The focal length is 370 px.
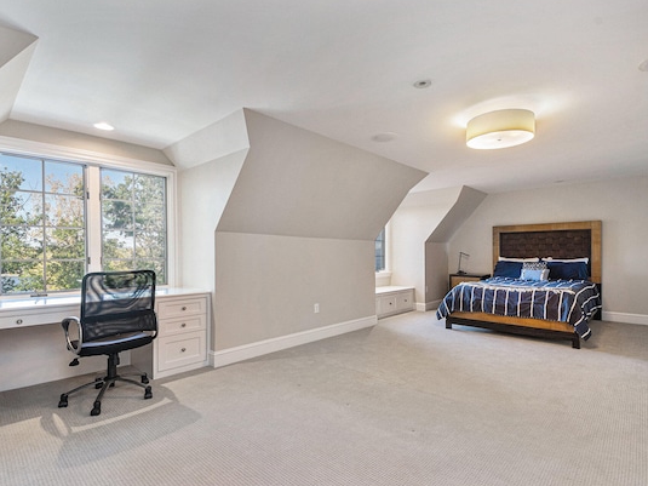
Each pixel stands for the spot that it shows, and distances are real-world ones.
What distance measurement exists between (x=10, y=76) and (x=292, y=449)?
2.91 metres

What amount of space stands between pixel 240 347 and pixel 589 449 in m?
2.98

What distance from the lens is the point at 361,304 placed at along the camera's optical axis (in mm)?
5389

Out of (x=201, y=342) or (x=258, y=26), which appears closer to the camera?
(x=258, y=26)

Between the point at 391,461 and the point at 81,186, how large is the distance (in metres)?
3.65

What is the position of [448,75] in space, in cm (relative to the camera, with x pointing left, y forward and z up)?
(-83, 242, 111)

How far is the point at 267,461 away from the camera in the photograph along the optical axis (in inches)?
79.9

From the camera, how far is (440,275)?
7.18 meters

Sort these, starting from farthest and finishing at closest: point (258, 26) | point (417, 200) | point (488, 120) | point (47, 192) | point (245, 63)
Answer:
1. point (417, 200)
2. point (47, 192)
3. point (488, 120)
4. point (245, 63)
5. point (258, 26)

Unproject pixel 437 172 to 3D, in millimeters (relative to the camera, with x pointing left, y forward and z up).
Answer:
(-1640, 5241, 1006)

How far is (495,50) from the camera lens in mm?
2109

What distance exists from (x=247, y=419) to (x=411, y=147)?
3.07 metres

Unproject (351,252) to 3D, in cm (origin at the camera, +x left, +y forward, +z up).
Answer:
(-41, 528, -14)

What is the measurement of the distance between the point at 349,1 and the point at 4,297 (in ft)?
11.8

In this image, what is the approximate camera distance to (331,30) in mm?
1961

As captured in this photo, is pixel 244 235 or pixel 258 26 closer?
pixel 258 26

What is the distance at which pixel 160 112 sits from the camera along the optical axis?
10.3ft

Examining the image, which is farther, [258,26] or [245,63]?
[245,63]

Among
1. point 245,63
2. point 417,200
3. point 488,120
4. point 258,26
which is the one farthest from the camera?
point 417,200

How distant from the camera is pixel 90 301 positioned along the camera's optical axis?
8.93 ft

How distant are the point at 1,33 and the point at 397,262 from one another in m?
6.10

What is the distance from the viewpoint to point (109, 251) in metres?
3.86

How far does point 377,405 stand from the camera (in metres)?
2.71
